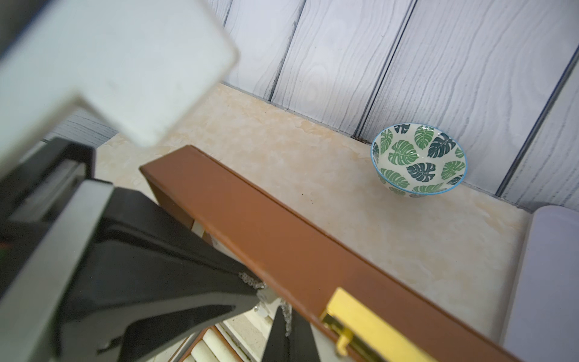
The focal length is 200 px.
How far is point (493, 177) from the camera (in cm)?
28.2
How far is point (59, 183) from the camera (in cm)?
7.0
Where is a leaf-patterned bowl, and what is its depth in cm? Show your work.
Position in the image: (419, 160)
Endpoints: (412, 123), (426, 195)
Size in the image = √((426 − 412)² + (195 − 123)²) = 73 px
Real size ≈ 10.3 cm
Depth = focal length × real size / size in the image = 200 × 10.3 / 73 = 28.2 cm
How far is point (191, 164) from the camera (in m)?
0.097
